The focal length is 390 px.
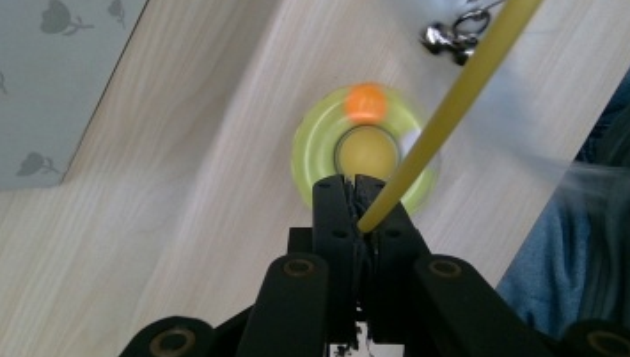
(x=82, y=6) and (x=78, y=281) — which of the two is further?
(x=78, y=281)

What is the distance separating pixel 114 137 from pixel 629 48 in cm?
36.2

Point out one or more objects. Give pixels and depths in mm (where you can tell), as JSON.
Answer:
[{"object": "disc", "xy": [364, 150]}, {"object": "thin yellow cord", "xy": [455, 100]}, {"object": "small metal clasp", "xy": [455, 32], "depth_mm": 263}]

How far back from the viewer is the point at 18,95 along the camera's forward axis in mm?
208

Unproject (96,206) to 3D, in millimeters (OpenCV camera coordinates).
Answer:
(-165, 22, 290)

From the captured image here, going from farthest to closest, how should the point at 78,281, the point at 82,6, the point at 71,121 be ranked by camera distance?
1. the point at 78,281
2. the point at 71,121
3. the point at 82,6

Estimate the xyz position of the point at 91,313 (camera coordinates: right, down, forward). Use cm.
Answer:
(-17.5, 10.6, 29.8)

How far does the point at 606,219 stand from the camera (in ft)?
0.92

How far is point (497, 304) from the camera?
0.204 ft

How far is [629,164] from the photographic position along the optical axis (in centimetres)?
26.7

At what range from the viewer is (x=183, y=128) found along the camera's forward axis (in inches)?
11.03

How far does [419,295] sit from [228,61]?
24.3cm

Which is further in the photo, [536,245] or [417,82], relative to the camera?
[536,245]

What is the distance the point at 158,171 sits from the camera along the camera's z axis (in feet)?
0.93

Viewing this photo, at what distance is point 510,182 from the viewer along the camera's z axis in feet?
0.88

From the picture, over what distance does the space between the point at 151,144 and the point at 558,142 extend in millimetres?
287

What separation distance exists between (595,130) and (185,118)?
30.6 cm

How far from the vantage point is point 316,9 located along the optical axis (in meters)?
0.27
